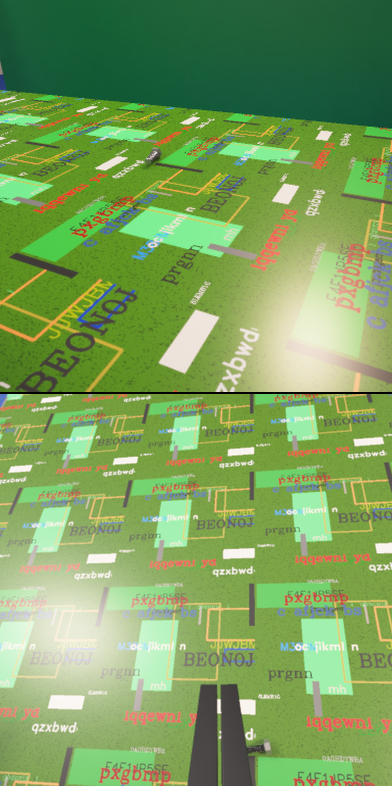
Between the point at (166,650) and the bolt near (261,747), the one lying at greater depth is the point at (166,650).
In camera coordinates, the point at (180,746) has a depth of 37 centimetres.
The point at (372,717) sits 34 centimetres from the camera.
The depth at the point at (329,766) is 33 centimetres.
The picture puts the point at (206,628) at a depth of 42 centimetres.
